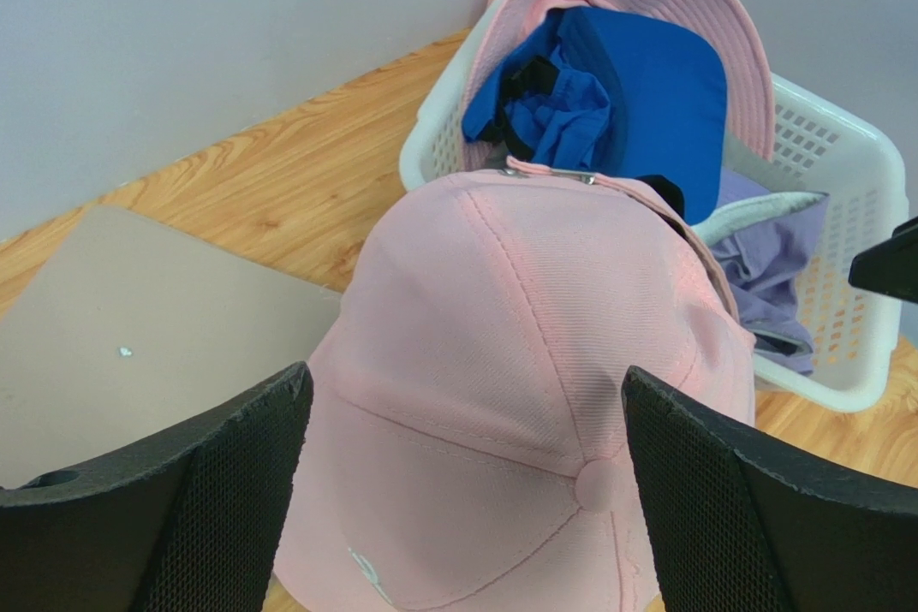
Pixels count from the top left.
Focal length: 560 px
Compared with the pale pink baseball cap at (491, 382), is the blue cap at (634, 99) further right or left in the photo?
Answer:
Right.
Does the pale pink baseball cap at (491, 382) appear to the left or to the right of the grey flat box at (106, 329) in the frame?
Answer:
Right.
When the pale pink baseball cap at (491, 382) is the comparison point, does the grey flat box at (106, 329) sit farther from the camera or closer to it?
Answer:
Farther.
Up or down in the image: which way must the pale pink baseball cap at (491, 382) move to reach the blue cap at (634, 99)?
Answer:
Up.
is the blue cap at (634, 99) farther from the camera than the pale pink baseball cap at (491, 382) or closer? one word please
Answer:
Farther.
Compared to the blue cap at (634, 99), which way vertically is the grey flat box at (106, 329) in the image, down or up?
Answer:
Down.
